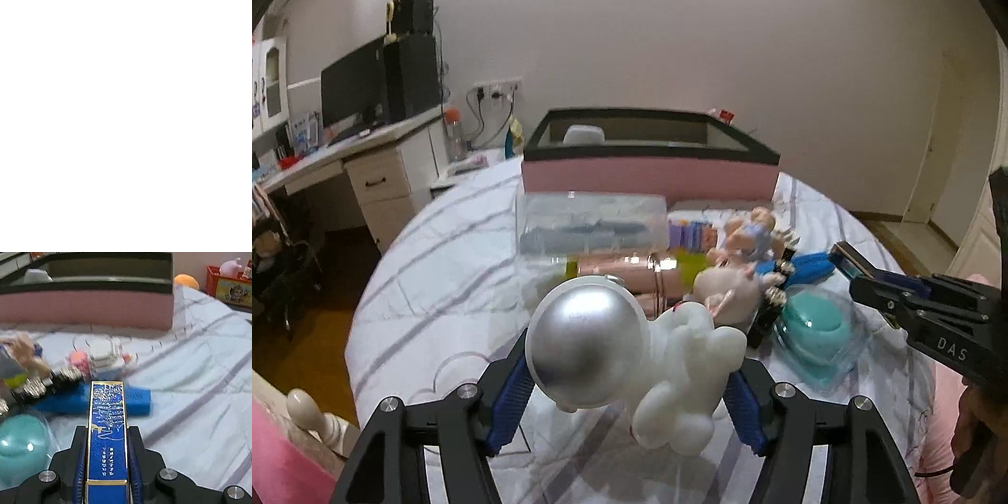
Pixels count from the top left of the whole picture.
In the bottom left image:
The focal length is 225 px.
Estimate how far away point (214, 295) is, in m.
1.05
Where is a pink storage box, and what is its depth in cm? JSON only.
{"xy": [81, 306], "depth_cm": 26.5}
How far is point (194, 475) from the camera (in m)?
0.12
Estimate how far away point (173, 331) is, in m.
0.25
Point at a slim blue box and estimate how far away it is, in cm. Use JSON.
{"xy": [108, 437], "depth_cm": 10.1}
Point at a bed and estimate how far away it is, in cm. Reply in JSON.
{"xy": [201, 390], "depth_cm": 17.5}
